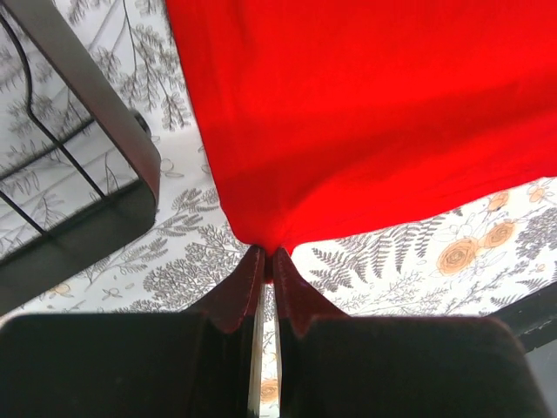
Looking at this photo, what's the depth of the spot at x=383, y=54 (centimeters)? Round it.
19 centimeters
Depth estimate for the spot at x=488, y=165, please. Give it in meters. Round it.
0.23 meters
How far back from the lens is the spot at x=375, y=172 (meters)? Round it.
0.22 meters
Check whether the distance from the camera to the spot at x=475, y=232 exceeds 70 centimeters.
no
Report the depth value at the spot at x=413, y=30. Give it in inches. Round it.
7 inches
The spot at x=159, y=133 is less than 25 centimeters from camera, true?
yes
